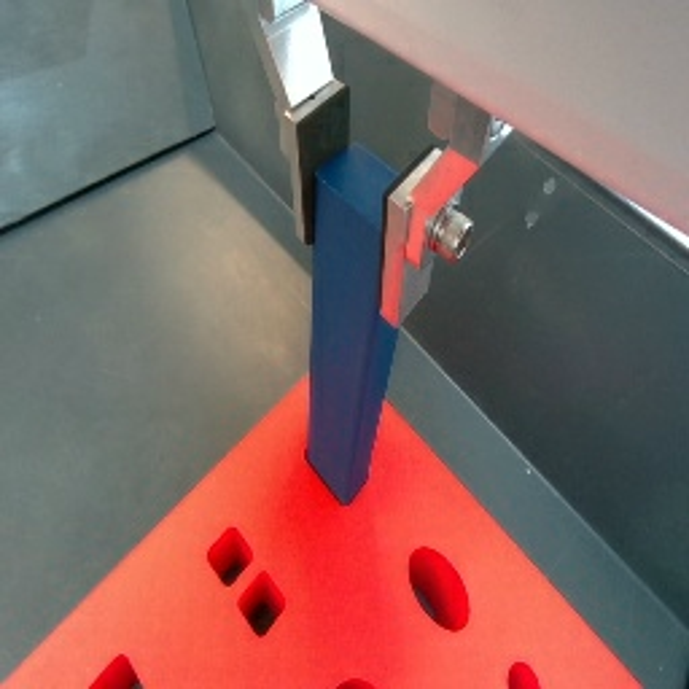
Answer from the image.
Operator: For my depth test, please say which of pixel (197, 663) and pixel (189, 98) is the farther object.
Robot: pixel (189, 98)
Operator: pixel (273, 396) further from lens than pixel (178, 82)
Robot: No
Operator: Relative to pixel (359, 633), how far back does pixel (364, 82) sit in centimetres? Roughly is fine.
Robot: Roughly 14 cm.
